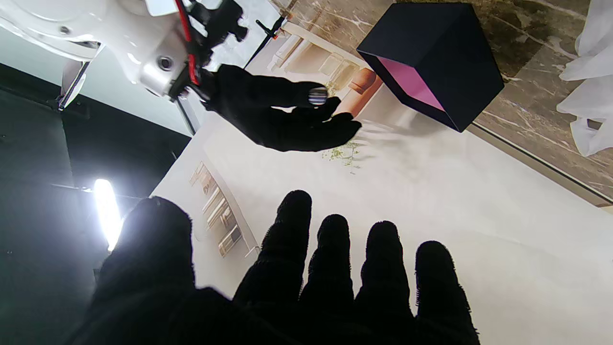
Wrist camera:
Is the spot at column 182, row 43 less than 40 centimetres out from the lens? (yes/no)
Yes.

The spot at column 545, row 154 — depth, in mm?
397 millimetres.

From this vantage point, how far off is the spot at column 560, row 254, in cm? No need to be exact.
43 centimetres.

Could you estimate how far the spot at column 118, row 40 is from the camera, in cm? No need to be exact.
21 centimetres.

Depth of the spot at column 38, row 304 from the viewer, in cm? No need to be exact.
160 centimetres.

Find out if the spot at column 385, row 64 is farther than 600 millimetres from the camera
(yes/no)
No.

